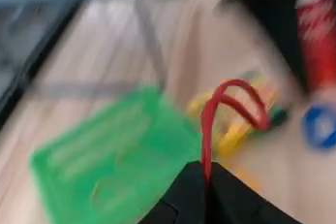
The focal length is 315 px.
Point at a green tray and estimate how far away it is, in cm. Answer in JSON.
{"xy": [117, 165], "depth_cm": 36.1}
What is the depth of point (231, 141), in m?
0.33
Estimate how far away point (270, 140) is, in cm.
34.5
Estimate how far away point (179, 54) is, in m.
0.48
